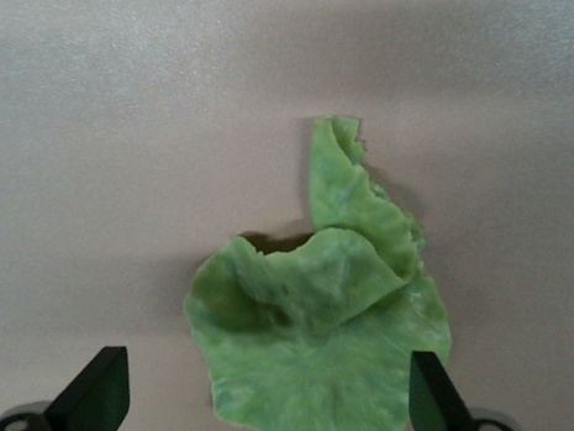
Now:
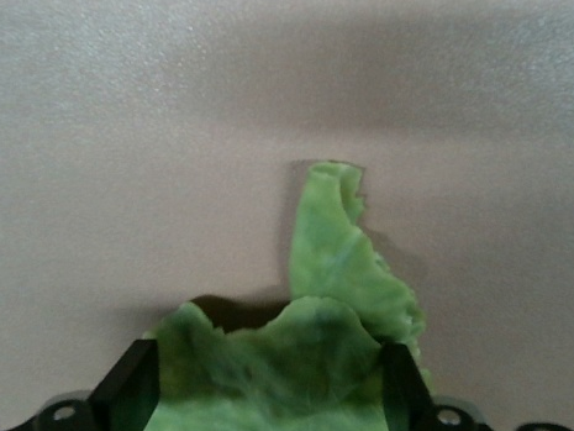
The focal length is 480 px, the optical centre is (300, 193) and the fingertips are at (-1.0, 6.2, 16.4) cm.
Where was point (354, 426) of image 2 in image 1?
[377, 329]
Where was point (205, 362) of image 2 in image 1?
[249, 281]
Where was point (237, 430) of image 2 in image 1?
[280, 339]
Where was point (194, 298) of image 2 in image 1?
[235, 235]
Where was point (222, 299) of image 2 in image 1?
[258, 233]
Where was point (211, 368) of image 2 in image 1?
[254, 290]
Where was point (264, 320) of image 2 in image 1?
[294, 245]
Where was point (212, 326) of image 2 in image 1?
[253, 252]
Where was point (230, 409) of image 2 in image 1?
[272, 322]
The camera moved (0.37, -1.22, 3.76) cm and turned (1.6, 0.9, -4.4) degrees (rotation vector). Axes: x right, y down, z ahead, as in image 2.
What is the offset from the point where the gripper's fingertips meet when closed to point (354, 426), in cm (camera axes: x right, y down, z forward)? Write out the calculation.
In image 1: (377, 329)
Lens distortion: small
With the camera's turn undone = (377, 329) rotated by (-1.6, -0.9, 4.4) degrees = (359, 349)
Parallax in y = 349 − 426 = -77 px
Pixels from centre = 349 − 193 = 156 px
Depth = (focal length × move down − pixels from centre × move ahead) / parallax = (480 × (-1.22) − 156 × 3.76) / (-77) = (-585.6 − 586.56) / (-77) = -1172.16 / (-77) = 15.2 cm
Right of the camera = (x − centre x) × depth / focal length = (354 − 300) × 15.2 / 480 = 1.7 cm
Down from the camera = (y − centre y) × depth / focal length = (426 − 193) × 15.2 / 480 = 7.4 cm
Offset = (right, down, depth) − fingertips = (1.7, 7.4, 15.2) − (-1.0, 6.2, 16.4) = (2.7, 1.2, -1.2) cm
Between the fingers? maybe
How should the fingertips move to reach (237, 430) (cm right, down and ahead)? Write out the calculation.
In image 1: (280, 339)
Lens distortion: small
With the camera's turn undone = (280, 339) rotated by (-1.6, -0.9, 4.4) degrees = (260, 352)
Parallax in y = 352 − 430 = -78 px
Pixels from centre = 352 − 193 = 159 px
Depth = (focal length × move down − pixels from centre × move ahead) / parallax = (480 × (-1.22) − 159 × 3.76) / (-78) = (-585.6 − 597.84) / (-78) = -1183.44 / (-78) = 15.2 cm
Right of the camera = (x − centre x) × depth / focal length = (237 − 300) × 15.2 / 480 = -2.0 cm
Down from the camera = (y − centre y) × depth / focal length = (430 − 193) × 15.2 / 480 = 7.5 cm
Offset = (right, down, depth) − fingertips = (-2.0, 7.5, 15.2) − (-1.0, 6.2, 16.4) = (-1.0, 1.3, -1.2) cm
Between the fingers? maybe
